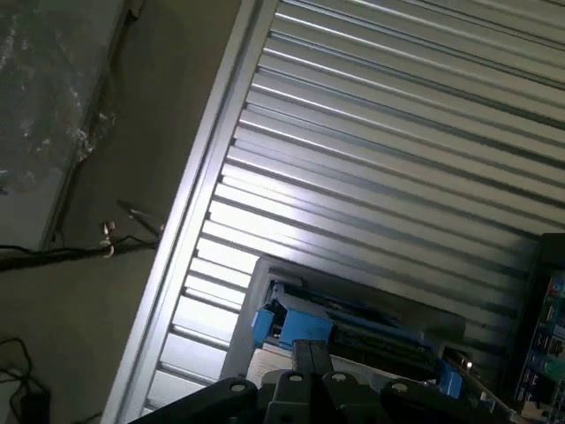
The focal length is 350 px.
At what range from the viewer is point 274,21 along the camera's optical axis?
0.365 meters

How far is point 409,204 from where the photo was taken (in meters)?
0.350

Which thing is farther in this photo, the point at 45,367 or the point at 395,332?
the point at 45,367

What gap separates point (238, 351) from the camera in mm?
338

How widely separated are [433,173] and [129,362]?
36.2cm

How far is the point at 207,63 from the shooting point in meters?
1.210

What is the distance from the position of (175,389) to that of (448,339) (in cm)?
27.4

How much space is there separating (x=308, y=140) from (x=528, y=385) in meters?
0.306

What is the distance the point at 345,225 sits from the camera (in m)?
0.350

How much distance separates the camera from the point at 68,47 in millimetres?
1051

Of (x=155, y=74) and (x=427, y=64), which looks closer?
(x=427, y=64)

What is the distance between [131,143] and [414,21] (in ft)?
3.513

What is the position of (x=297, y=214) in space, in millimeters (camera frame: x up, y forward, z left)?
(2, 352, -15)

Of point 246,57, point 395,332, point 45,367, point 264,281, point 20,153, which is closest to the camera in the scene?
point 395,332

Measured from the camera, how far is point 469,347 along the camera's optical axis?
34.3cm

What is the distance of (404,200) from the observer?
350mm

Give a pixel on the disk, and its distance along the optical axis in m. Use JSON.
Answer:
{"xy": [371, 329], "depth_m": 0.215}

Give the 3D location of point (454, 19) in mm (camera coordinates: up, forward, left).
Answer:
(205, 358, -180)
